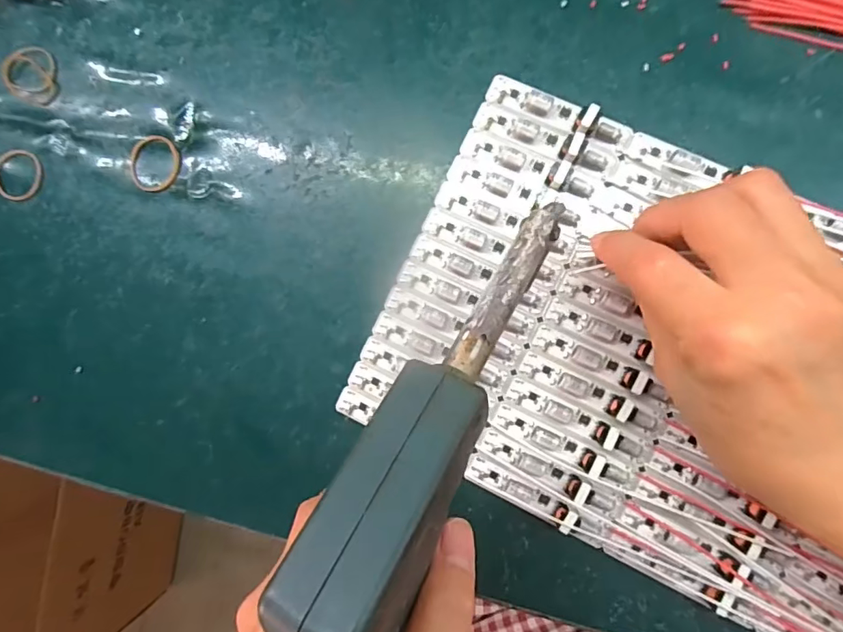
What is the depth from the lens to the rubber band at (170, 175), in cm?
28.4
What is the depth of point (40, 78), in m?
0.296
